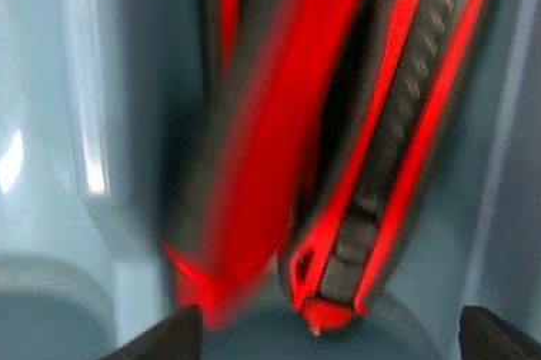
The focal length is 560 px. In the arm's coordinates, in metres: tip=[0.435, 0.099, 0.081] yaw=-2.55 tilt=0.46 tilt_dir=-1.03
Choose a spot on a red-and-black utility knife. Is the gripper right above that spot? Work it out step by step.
Red-and-black utility knife: pixel (339, 257)
Where the gripper would land: (325, 246)
Offset right in the picture: about 0.004 m
Offset up in the picture: about -0.005 m
Picture right, in the arm's axes = (cos(yaw), sin(yaw)) = (cos(-2.55), sin(-2.55)) = (-0.830, -0.558)
Picture up, in the arm's axes = (-sin(yaw), cos(yaw)) = (0.558, -0.830)
Move = offset right * picture right + offset up * picture up = 0.004 * (-0.830, -0.558) + (-0.005) * (0.558, -0.830) = (-0.006, 0.002) m
New position = tip + move = (0.435, 0.099) + (-0.006, 0.002) = (0.429, 0.101) m
Length of the move = sqrt((-0.006)^2 + 0.002^2) = 0.006 m
Lined up (within 0.02 m)? 0.006 < 0.02, so yes
